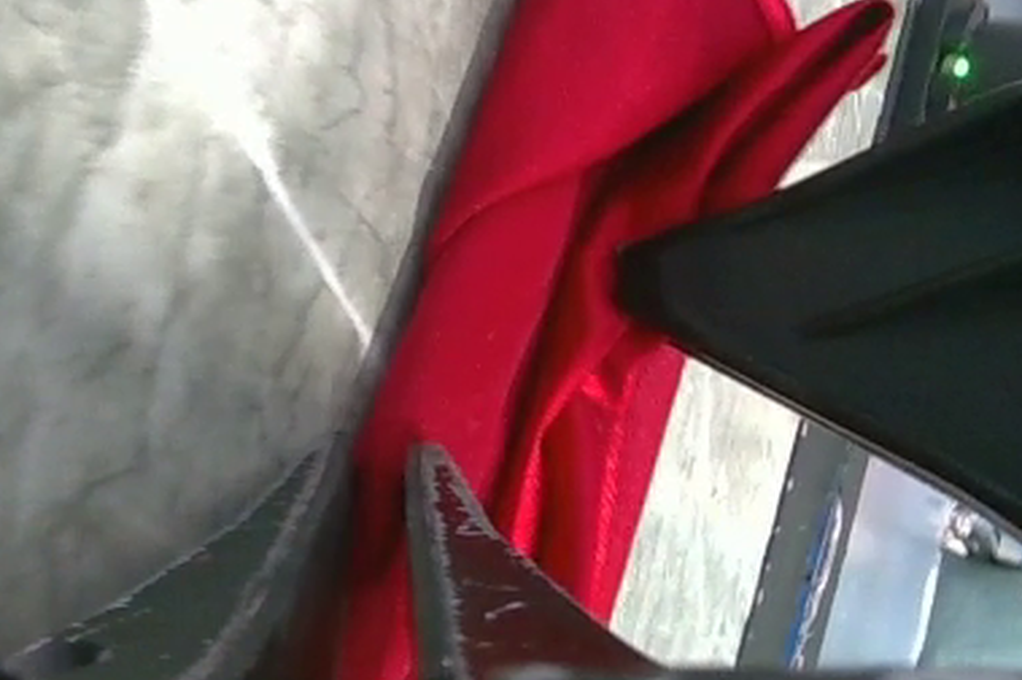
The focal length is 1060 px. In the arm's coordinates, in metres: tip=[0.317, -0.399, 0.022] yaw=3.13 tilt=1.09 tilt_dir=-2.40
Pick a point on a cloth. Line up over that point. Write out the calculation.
Cloth: at (653, 95)
Going straight down, the gripper lands at: (353, 459)
Error right in the image ~ 0.059 m
Error up in the image ~ 0.051 m
Image right, in the arm's axes = (cos(yaw), sin(yaw)) = (cos(3.13), sin(3.13)) = (-1.000, 0.012)
Image up, in the arm's axes = (-sin(yaw), cos(yaw)) = (-0.012, -1.000)
Move = error right * image right + error up * image up = 0.059 * (-1.000, 0.012) + 0.051 * (-0.012, -1.000) = (-0.060, -0.050) m
Goal = tip + move = (0.317, -0.399) + (-0.060, -0.050) = (0.257, -0.449) m
Distance to move = sqrt((-0.060)**2 + (-0.050)**2) = 0.078 m
Lined up to begin with (within 0.02 m)? 0.078 >= 0.02, so no
